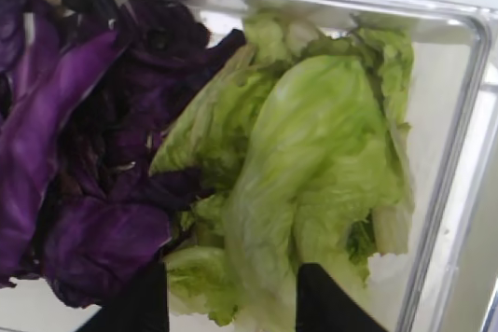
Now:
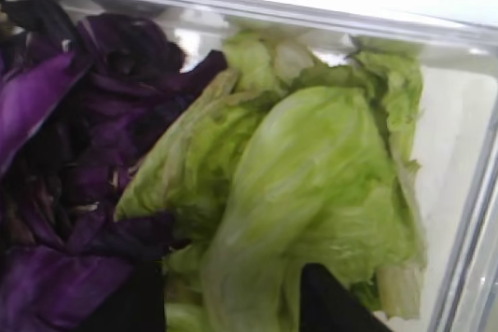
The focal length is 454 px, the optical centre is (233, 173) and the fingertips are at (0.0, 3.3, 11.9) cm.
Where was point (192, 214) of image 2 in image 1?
[216, 166]
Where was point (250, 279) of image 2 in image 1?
[265, 219]
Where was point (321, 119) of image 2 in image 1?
[324, 82]
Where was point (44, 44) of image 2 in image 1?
[92, 23]
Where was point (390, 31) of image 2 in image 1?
[385, 5]
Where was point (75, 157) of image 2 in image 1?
[118, 119]
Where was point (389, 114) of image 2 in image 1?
[383, 80]
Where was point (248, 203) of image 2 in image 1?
[264, 153]
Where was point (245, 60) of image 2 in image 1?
[262, 36]
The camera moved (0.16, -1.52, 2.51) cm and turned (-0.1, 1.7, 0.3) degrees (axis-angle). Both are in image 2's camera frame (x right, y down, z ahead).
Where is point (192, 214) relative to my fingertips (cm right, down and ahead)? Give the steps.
In image 1: (216, 166)
Lens distortion: small
With the camera's turn undone = (216, 166) rotated by (0.1, -1.7, -0.3) degrees = (202, 165)
Parallax in y = 165 - 214 = -49 px
Pixels from centre = 165 - 173 = -8 px
Depth = (focal length × move down - pixels from centre × move ahead) / parallax = (454 × (-1.52) - (-8) × 2.51) / (-49) = (-690.08 - (-20.08)) / (-49) = -670 / (-49) = 13.7 cm
Right of the camera = (x - centre x) × depth / focal length = (192 - 233) × 13.7 / 454 = -1.2 cm
Down from the camera = (y - centre y) × depth / focal length = (214 - 173) × 13.7 / 454 = 1.2 cm
Offset = (right, down, depth) - fingertips = (-1.2, 1.2, 13.7) - (0.0, 3.3, 11.9) = (-1.2, -2.1, 1.8) cm
Would closing now pinch that exact spot? no
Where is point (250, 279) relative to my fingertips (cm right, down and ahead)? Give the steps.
In image 1: (265, 219)
Lens distortion: small
With the camera's turn undone = (265, 219) rotated by (0.1, -1.7, -0.3) degrees = (252, 218)
Parallax in y = 218 - 279 = -61 px
Pixels from centre = 218 - 173 = 45 px
Depth = (focal length × move down - pixels from centre × move ahead) / parallax = (454 × (-1.52) - 45 × 2.51) / (-61) = (-690.08 - 112.95) / (-61) = -803.03 / (-61) = 13.2 cm
Right of the camera = (x - centre x) × depth / focal length = (250 - 233) × 13.2 / 454 = 0.5 cm
Down from the camera = (y - centre y) × depth / focal length = (279 - 173) × 13.2 / 454 = 3.1 cm
Offset = (right, down, depth) - fingertips = (0.5, 3.1, 13.2) - (0.0, 3.3, 11.9) = (0.5, -0.2, 1.3) cm
Would closing now pinch that exact spot? maybe
